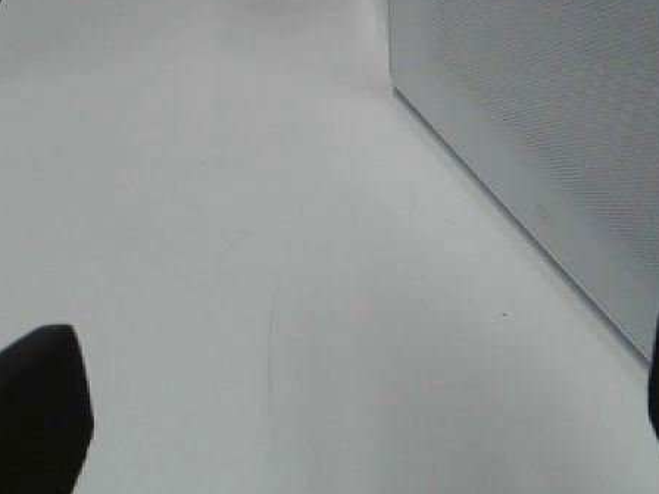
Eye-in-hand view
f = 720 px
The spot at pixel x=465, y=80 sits 44.1cm from the camera.
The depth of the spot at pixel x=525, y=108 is 39.3cm.
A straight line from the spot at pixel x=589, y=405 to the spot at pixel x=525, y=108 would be 16.4cm long.
